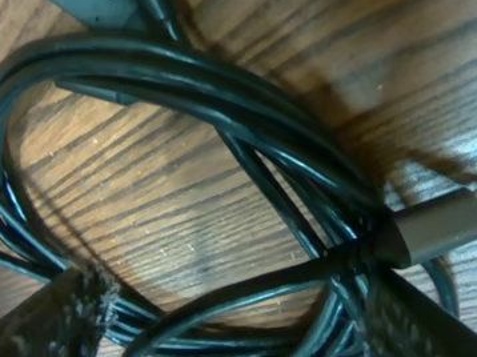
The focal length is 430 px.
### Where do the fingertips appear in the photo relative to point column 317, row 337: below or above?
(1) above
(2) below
1

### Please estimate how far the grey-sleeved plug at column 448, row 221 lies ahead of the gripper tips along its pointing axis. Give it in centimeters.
0.6 cm.

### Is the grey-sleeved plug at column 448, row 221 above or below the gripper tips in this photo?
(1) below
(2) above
2

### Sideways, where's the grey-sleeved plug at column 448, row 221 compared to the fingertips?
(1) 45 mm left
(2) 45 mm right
2

